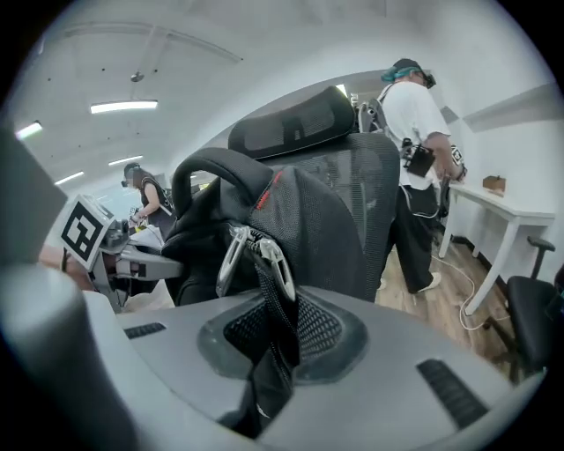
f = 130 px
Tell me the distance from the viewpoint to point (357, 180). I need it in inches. 10.3 in
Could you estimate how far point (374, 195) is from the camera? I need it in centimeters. 24.9 cm
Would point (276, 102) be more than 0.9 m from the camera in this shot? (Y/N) Y
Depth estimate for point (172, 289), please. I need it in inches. 6.6 in
